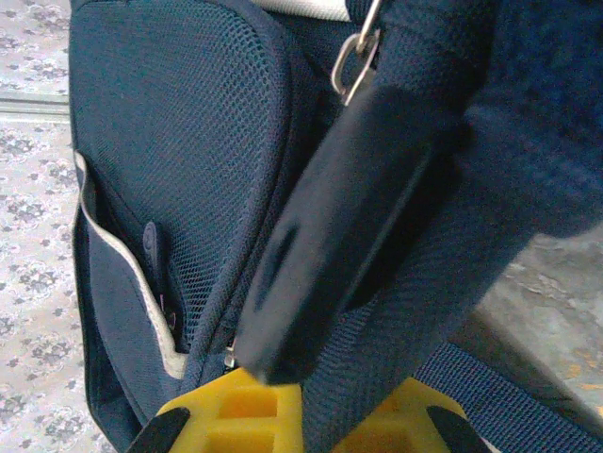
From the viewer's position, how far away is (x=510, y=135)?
44mm

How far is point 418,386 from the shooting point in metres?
0.07

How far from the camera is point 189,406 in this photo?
6.4 cm

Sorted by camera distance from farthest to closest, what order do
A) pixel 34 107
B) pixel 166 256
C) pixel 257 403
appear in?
pixel 34 107 > pixel 166 256 > pixel 257 403

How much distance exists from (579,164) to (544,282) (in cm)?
7.8

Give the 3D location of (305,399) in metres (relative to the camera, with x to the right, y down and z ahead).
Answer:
(0.001, 0.031, 0.066)

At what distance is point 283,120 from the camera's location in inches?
3.55

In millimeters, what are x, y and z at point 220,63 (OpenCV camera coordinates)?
(-24, -47, 106)

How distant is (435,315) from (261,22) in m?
0.08

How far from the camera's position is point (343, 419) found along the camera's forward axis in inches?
2.37

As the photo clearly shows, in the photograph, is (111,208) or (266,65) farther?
(111,208)

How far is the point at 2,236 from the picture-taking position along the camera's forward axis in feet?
1.86

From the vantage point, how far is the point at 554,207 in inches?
1.70

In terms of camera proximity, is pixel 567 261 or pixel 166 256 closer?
pixel 567 261

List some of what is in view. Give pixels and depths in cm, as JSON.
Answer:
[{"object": "bag", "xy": [171, 170], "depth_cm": 13.6}]

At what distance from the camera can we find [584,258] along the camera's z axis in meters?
0.10

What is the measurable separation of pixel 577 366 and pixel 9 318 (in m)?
0.69

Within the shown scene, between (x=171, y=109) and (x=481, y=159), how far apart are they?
0.376 ft
